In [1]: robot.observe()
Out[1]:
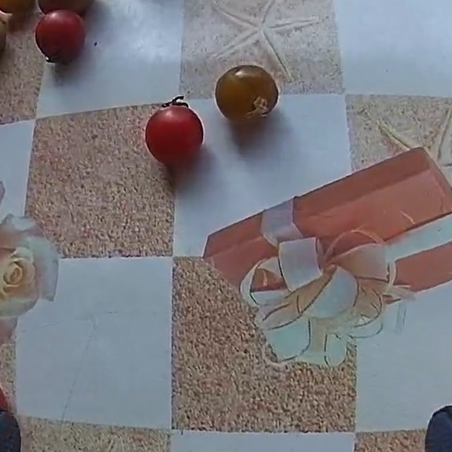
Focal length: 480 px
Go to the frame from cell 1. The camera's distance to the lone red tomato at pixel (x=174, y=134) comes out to 16.7 centimeters.
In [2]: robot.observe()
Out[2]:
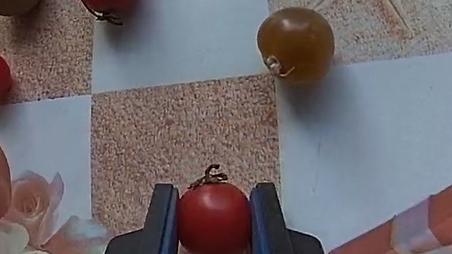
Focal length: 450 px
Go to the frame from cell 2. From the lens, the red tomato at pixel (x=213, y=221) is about 11.0 centimeters away.
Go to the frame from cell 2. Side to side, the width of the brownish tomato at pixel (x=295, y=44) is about 2.1 centimeters.
